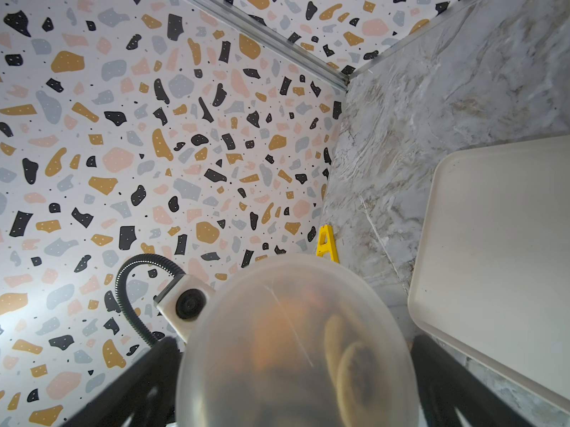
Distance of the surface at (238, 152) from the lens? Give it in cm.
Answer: 69.2 cm
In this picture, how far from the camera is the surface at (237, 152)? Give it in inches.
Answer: 27.2 in
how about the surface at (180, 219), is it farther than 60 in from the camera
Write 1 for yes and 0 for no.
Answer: 0
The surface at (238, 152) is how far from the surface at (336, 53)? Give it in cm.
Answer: 39.1 cm
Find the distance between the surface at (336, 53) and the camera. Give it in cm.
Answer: 68.2 cm
